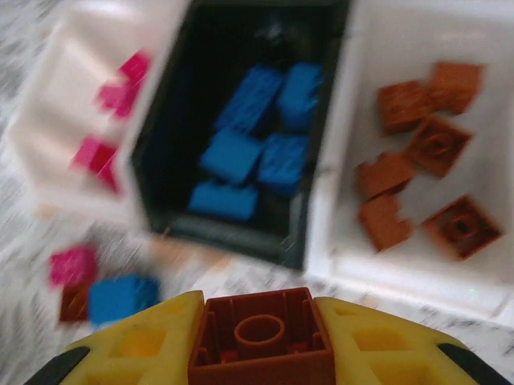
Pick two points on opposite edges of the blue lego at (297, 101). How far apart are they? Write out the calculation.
Physical span ≈ 4.8 cm
Opposite edges: (292, 129), (304, 63)
Span in pixels = √((304 - 292)² + (129 - 63)²) = 67 px
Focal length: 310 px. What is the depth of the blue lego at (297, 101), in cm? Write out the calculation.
Distance = focal length · physical span / span in pixels = 310 · 4.8 / 67 = 22.2 cm
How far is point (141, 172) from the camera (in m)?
0.204
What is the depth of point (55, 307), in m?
0.275
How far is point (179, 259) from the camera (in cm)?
26.0
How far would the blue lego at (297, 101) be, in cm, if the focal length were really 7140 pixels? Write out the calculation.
Distance = focal length · physical span / span in pixels = 7140 · 4.8 / 67 = 511.5 cm
